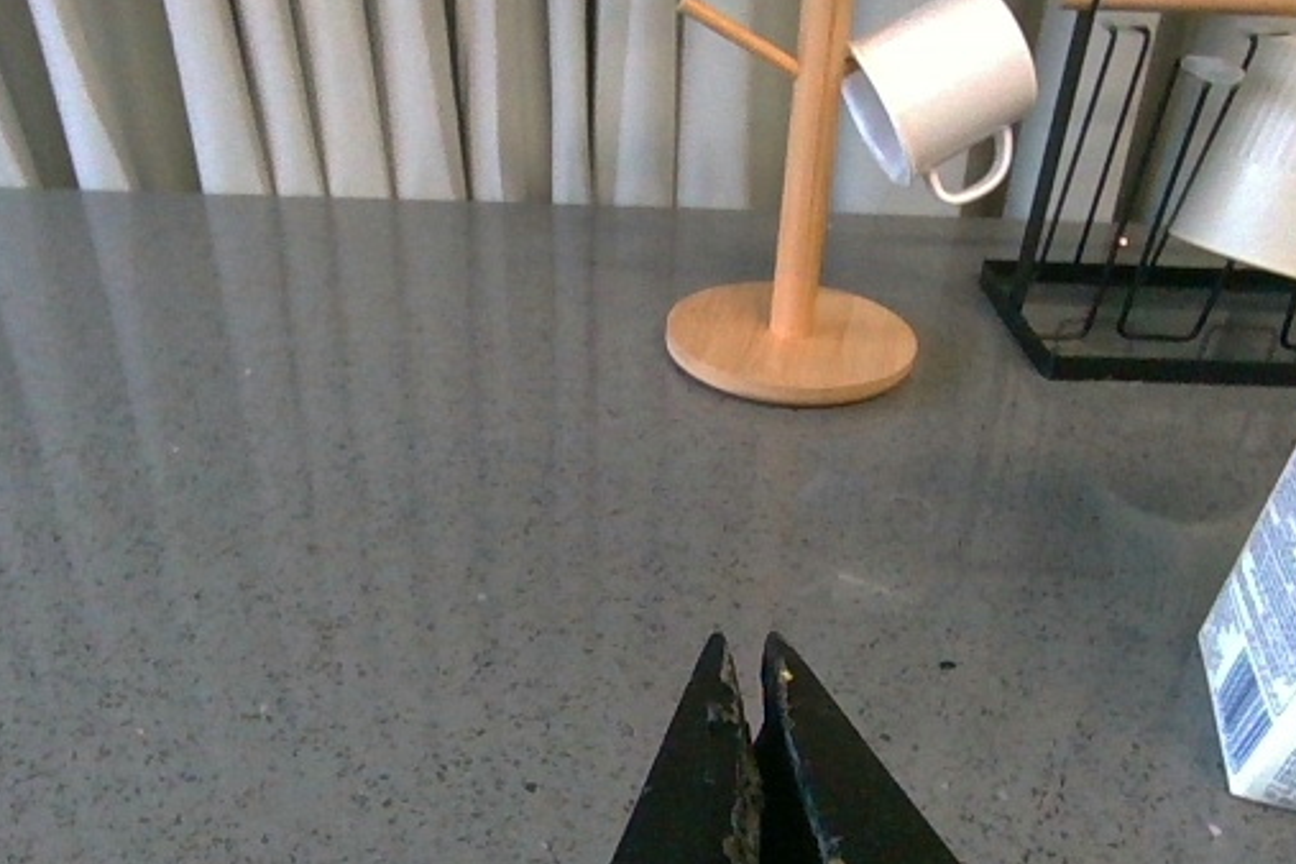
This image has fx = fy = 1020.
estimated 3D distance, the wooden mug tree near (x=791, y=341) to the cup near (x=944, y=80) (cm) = 14
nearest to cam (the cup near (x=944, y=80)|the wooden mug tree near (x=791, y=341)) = cup
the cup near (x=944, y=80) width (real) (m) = 0.08
